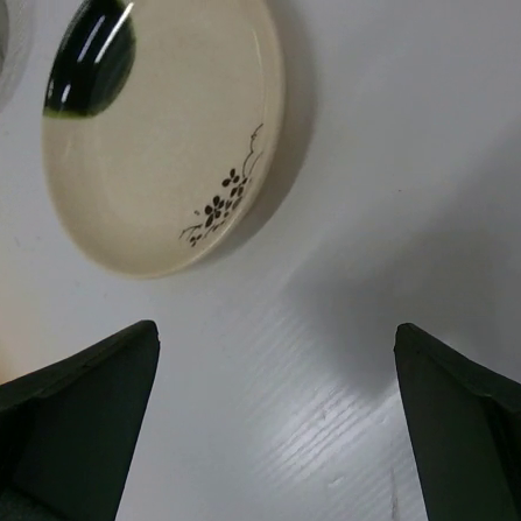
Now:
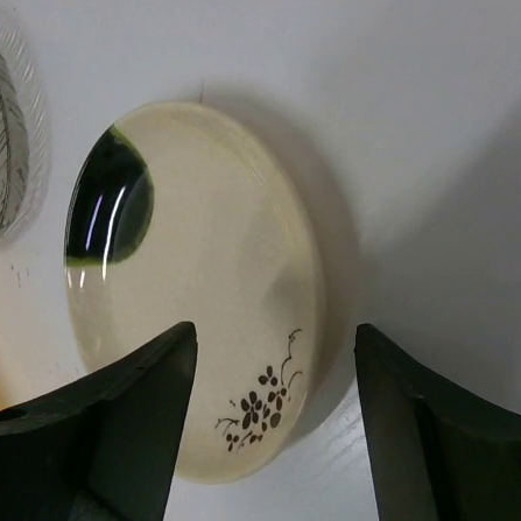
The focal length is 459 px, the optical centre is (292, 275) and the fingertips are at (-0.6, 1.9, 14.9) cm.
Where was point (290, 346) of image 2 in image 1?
[252, 144]
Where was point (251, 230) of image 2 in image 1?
[224, 56]
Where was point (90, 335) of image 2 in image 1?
[64, 182]
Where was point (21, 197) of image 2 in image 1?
out of view
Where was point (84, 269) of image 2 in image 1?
[61, 122]
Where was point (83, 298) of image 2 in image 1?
[59, 151]
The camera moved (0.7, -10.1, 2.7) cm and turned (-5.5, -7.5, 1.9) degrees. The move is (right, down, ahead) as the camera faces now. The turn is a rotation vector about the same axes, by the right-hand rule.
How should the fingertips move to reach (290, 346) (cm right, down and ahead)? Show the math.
Same point in image 1: (252, 144)
Lens distortion: small
Corrected for the turn = (252, 144) rotated by (5.5, 7.5, -1.9) degrees = (307, 96)
Shift in y = 96 - 346 = -250 px
Pixels from centre = 96 - 275 = -179 px
Depth = (focal length * move down - pixels from centre * move ahead) / shift = (459 * (-10.1) - (-179) * 2.7) / (-250) = (-4635.9 - (-483.3)) / (-250) = -4152.6 / (-250) = 16.6 cm
Right of the camera = (x - centre x) * depth / focal length = (290 - 292) * 16.6 / 459 = -0.1 cm
Down from the camera = (y - centre y) * depth / focal length = (346 - 275) * 16.6 / 459 = 2.6 cm
From the fingertips = (right, down, depth) - fingertips = (-0.1, 2.6, 16.6) - (-0.6, 1.9, 14.9) = (0.5, 0.7, 1.7) cm
If I closed now, would that point be between the fingertips? maybe
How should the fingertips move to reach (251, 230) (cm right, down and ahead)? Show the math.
Same point in image 1: (224, 56)
Lens distortion: small
Corrected for the turn = (224, 56) rotated by (5.5, 7.5, -1.9) degrees = (274, 4)
Shift in y = 4 - 230 = -226 px
Pixels from centre = 4 - 275 = -271 px
Depth = (focal length * move down - pixels from centre * move ahead) / shift = (459 * (-10.1) - (-271) * 2.7) / (-226) = (-4635.9 - (-731.7)) / (-226) = -3904.2 / (-226) = 17.3 cm
Right of the camera = (x - centre x) * depth / focal length = (251 - 292) * 17.3 / 459 = -1.5 cm
Down from the camera = (y - centre y) * depth / focal length = (230 - 275) * 17.3 / 459 = -1.7 cm
From the fingertips = (right, down, depth) - fingertips = (-1.5, -1.7, 17.3) - (-0.6, 1.9, 14.9) = (-0.9, -3.6, 2.4) cm
If I closed now, would that point be between the fingertips? no
